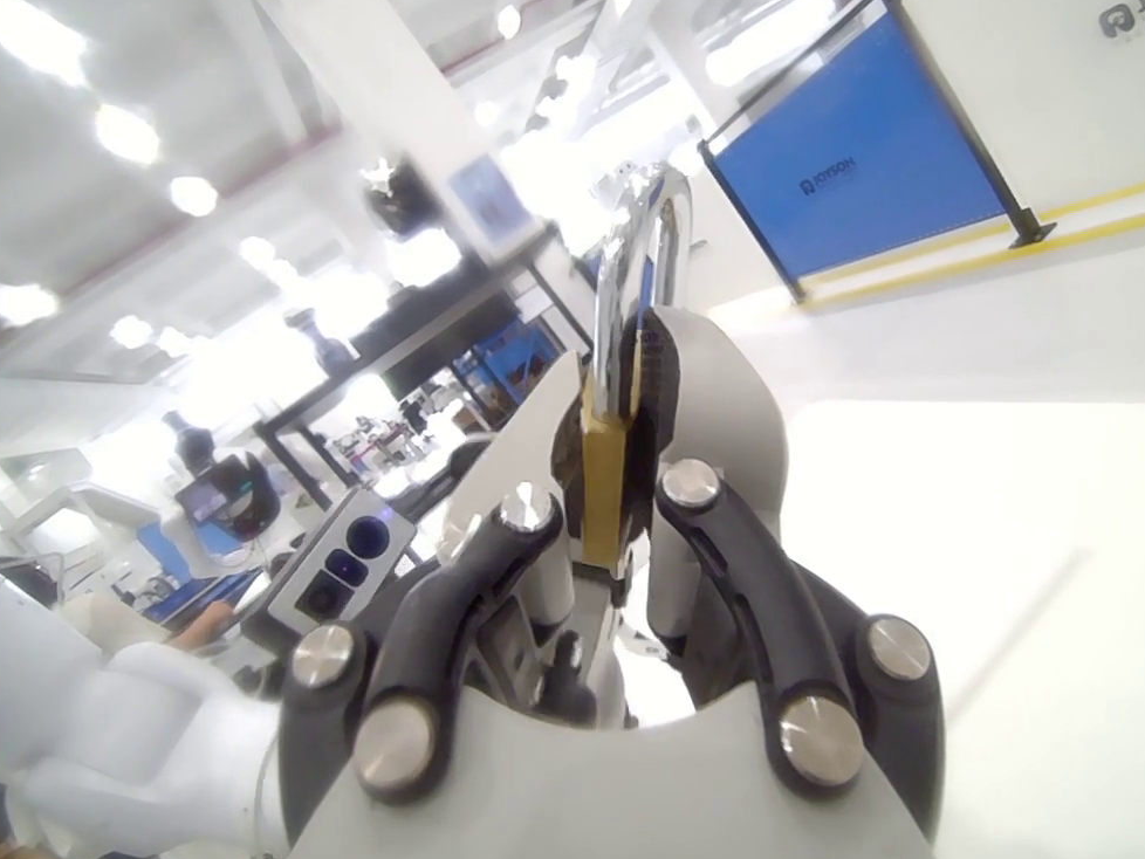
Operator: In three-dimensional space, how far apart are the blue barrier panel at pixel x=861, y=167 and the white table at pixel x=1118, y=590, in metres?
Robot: ~2.55 metres
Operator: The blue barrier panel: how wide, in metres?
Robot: The blue barrier panel: about 0.86 metres.
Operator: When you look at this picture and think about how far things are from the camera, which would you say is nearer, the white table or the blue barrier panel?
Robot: The white table, I think.
